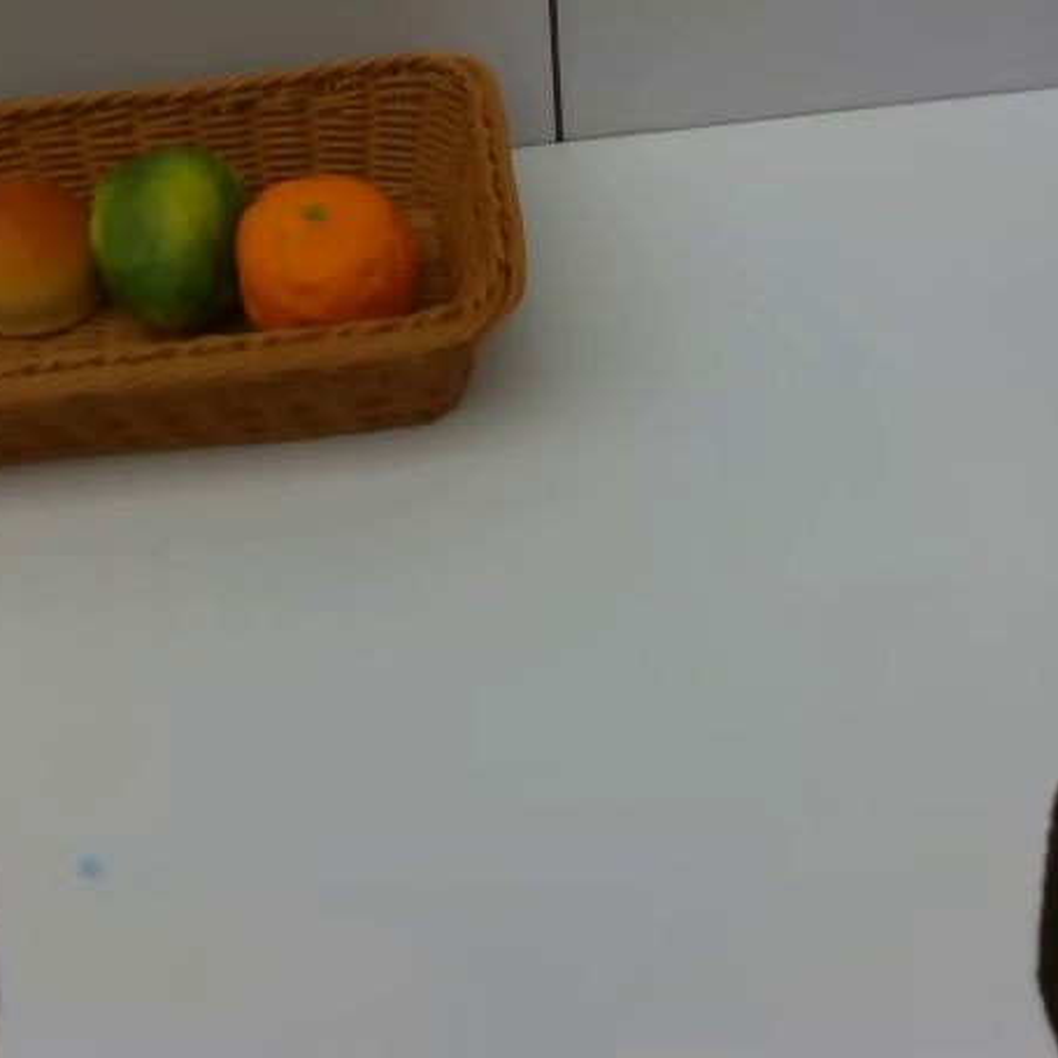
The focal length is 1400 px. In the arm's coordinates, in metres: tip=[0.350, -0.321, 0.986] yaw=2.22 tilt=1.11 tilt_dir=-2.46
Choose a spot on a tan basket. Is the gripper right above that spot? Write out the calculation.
Tan basket: at (122, 387)
Spot straight below the gripper: below the image
Gap right in the image ≈ -0.136 m
Gap up in the image ≈ 0.293 m
Image right, in the arm's axes = (cos(yaw), sin(yaw)) = (cos(2.22), sin(2.22)) = (-0.605, 0.797)
Image up, in the arm's axes = (-sin(yaw), cos(yaw)) = (-0.797, -0.605)
Move = gap right · image right + gap up · image up = -0.136 · (-0.605, 0.797) + 0.293 · (-0.797, -0.605) = (-0.151, -0.286) m
Goal = tip + move = (0.350, -0.321) + (-0.151, -0.286) = (0.199, -0.607) m
Distance to move = √((-0.151)² + (-0.286)²) = 0.323 m
Lined up (within 0.02 m)? 0.323 ≥ 0.02, so no
